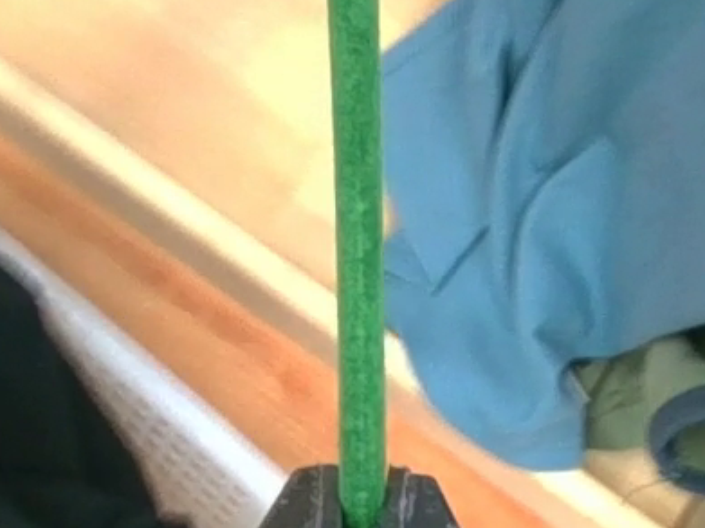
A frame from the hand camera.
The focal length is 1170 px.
<question>Tell me which of pixel <567, 24> and pixel <307, 343> sits nearer to the lens.</question>
<answer>Pixel <567, 24>.</answer>
<question>I need to know if pixel <558, 276> is closer than 40cm to the camera. (yes/no)</question>
<answer>No.</answer>
<question>From where this photo was taken, how far away is pixel <521, 271>, in centimeters?</question>
<answer>Approximately 51.5cm.</answer>
<question>dist pixel <521, 271> to pixel <558, 276>, in centimeters?</question>
<answer>Approximately 1.7cm.</answer>
<question>Let me know the depth of pixel <601, 518>. [centimeters]</question>
<answer>Approximately 52.7cm.</answer>
<question>Say whether pixel <568, 155> is located less than 100cm from the camera that shot this. (yes/no)</question>
<answer>Yes.</answer>
